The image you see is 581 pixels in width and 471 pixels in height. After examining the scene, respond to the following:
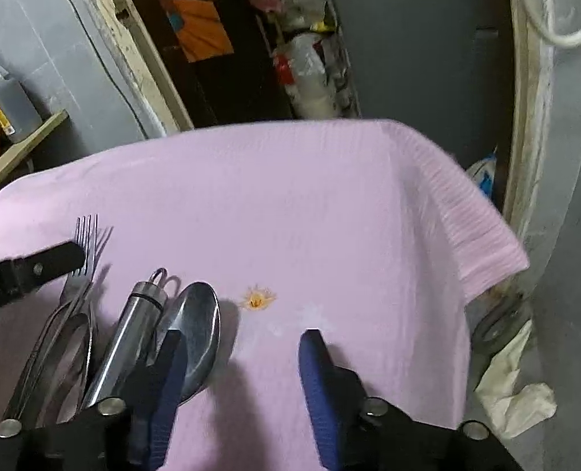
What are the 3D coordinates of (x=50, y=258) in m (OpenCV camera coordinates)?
(-0.126, 0.011, 0.155)

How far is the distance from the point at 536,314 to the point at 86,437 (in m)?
0.996

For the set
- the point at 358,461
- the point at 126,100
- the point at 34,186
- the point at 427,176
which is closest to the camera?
the point at 358,461

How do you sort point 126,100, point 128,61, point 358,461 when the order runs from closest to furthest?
point 358,461 < point 128,61 < point 126,100

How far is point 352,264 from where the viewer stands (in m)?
0.152

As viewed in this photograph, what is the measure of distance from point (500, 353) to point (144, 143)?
0.843m

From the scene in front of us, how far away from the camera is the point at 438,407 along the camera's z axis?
0.399 ft

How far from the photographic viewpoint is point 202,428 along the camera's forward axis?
0.113m

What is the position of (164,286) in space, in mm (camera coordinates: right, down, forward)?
(-63, 26, 169)

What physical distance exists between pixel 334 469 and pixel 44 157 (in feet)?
3.071

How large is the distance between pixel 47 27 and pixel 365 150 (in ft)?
2.259

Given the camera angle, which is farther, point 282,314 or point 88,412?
point 282,314

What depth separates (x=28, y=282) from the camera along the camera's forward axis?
0.138 meters

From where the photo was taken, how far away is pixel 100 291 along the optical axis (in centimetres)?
17.8

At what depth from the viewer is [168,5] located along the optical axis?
1.115m

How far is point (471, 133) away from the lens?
0.901 m

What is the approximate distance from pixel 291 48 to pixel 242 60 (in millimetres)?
234

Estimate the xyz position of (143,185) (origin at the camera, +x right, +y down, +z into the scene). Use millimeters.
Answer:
(-105, -37, 237)

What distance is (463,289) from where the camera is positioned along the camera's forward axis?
24.2 centimetres

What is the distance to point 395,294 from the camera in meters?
0.138

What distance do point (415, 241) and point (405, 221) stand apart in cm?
1.1

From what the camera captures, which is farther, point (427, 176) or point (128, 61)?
point (128, 61)

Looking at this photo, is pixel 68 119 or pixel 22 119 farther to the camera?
pixel 68 119
